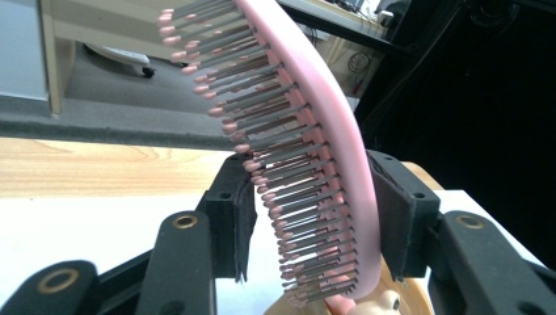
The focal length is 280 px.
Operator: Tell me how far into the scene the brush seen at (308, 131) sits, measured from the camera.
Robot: around 77 mm
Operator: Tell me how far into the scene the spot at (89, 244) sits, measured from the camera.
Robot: around 200 mm
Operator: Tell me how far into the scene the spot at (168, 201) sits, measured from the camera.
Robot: around 256 mm
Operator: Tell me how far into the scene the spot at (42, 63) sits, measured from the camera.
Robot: around 1019 mm
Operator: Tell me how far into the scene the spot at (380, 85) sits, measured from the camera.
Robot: around 1350 mm
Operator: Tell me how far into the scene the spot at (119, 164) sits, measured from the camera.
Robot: around 292 mm
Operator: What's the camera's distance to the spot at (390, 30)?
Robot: around 1341 mm
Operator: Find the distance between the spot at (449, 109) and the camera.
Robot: around 1339 mm
